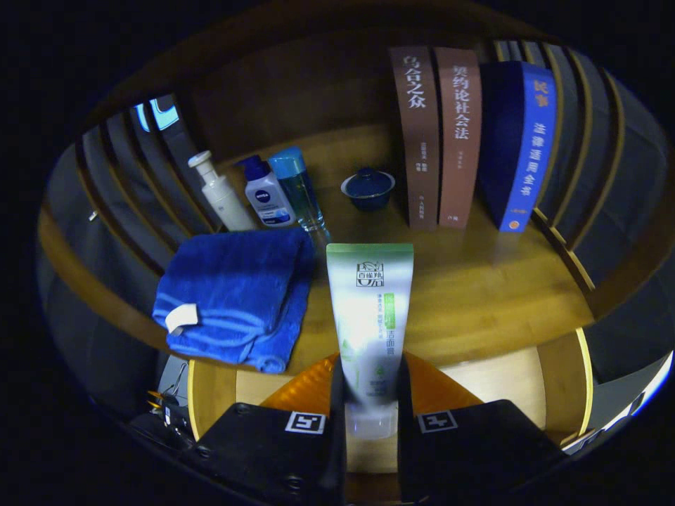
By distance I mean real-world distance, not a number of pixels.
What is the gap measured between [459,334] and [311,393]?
15.9cm

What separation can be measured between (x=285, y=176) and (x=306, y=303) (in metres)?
0.172

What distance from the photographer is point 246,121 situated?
30.8cm

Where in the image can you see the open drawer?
(500, 383)

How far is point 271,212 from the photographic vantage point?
0.341m

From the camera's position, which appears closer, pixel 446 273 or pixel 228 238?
pixel 446 273

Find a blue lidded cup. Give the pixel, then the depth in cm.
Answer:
(368, 187), 29.9 cm

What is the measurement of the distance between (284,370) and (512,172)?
344 millimetres

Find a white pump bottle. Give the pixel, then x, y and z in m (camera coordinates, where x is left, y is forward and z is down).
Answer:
(222, 194), at (0.165, 0.288, -0.095)

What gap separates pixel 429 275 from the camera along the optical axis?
0.778 feet

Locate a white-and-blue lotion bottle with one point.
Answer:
(265, 194)

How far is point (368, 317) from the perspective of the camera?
0.337 ft

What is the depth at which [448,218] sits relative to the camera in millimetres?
270

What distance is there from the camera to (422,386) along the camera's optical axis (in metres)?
0.086

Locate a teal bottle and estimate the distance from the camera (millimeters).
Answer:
(298, 186), 273 millimeters

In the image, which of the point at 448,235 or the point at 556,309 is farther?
the point at 448,235

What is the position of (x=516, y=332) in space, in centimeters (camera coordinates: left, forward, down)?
(-17.0, 16.0, 8.9)

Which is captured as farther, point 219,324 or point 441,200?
point 441,200

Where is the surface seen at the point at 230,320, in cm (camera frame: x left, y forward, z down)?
(10.6, 19.7, 7.2)

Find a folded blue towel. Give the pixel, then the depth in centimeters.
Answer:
[234,295], 20.3 centimeters

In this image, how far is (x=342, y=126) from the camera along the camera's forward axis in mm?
319

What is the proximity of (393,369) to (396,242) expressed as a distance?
20.4 cm

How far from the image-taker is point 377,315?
0.334 ft
